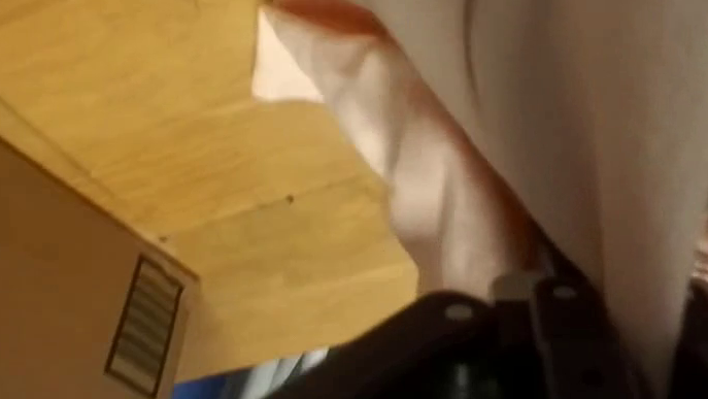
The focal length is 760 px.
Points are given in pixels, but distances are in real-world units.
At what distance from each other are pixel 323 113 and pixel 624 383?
29.4cm

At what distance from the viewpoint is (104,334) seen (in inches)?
16.34

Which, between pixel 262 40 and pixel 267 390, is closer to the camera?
pixel 262 40

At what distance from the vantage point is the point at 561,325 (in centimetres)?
11.4

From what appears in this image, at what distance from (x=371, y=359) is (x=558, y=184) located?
0.057 m

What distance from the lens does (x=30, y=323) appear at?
15.03 inches

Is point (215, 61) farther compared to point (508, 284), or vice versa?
point (215, 61)

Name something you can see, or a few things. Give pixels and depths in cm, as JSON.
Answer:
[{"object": "peach fabric", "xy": [603, 39], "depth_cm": 13.1}]

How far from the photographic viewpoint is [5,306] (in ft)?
1.228

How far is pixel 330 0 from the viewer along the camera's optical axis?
292mm

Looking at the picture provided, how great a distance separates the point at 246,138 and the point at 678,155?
29.5 cm

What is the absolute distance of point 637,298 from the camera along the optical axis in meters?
0.122

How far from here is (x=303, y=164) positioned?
406 millimetres

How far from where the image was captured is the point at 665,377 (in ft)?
0.386

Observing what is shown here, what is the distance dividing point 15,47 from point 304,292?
8.78 inches

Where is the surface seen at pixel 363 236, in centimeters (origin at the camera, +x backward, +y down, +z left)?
(-44.9, 2.2, -0.6)

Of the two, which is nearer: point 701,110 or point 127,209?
point 701,110

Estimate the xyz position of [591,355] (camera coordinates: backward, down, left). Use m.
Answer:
(-0.101, 0.021, -0.032)
